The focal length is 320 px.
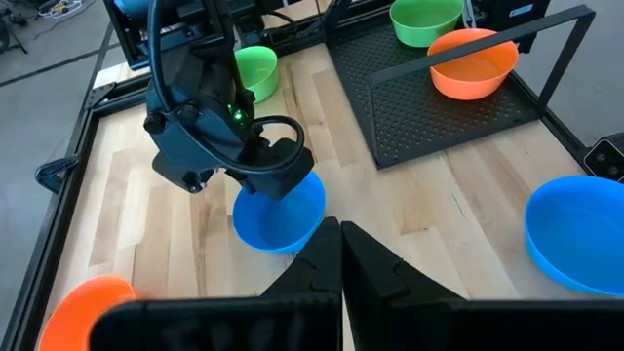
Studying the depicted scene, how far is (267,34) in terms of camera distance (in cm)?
61.3

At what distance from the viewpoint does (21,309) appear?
16.81 inches

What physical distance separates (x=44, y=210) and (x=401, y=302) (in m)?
2.446

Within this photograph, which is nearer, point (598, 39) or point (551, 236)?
point (551, 236)

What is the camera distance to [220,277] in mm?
405

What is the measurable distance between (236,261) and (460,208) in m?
0.290

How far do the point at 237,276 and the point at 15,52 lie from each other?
14.006ft

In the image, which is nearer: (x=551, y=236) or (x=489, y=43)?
(x=489, y=43)

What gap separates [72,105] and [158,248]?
2.666 metres

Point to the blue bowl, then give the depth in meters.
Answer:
[283,211], 0.423 meters

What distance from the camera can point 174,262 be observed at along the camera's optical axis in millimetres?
432

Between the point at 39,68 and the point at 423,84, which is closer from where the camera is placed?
the point at 423,84

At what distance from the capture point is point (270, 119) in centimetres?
34.9

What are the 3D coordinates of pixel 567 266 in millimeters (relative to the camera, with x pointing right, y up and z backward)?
(260, -90, -320)

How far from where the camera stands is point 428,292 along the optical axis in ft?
0.197

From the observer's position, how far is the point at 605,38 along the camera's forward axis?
1.510 metres

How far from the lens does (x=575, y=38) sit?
326mm

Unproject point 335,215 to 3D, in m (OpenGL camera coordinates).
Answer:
(0.028, -0.049, -0.415)
